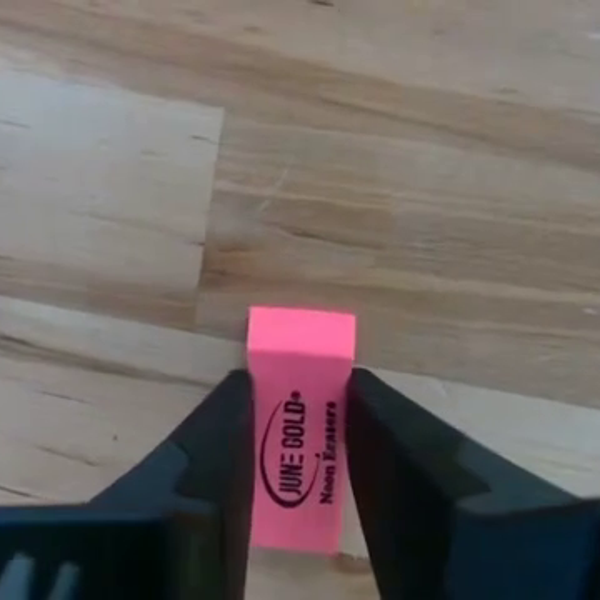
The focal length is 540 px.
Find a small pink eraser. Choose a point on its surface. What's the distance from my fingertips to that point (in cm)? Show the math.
Where the fingertips would meet: pixel (307, 394), depth ≈ 10.9 cm
Small pink eraser: pixel (302, 340), depth ≈ 9.6 cm
Ahead = object depth - fingertip depth = 9.6 - 10.9 = -1.3 cm
Right of the fingertips ≈ -0.2 cm
Down from the fingertips ≈ -1.2 cm
Distance = √(ahead² + right² + down²) = √((-1.3)² + (-0.2)² + (-1.2)²) = 1.8 cm
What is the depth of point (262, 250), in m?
0.096
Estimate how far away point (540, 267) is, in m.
0.095
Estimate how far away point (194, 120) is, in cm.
9.1
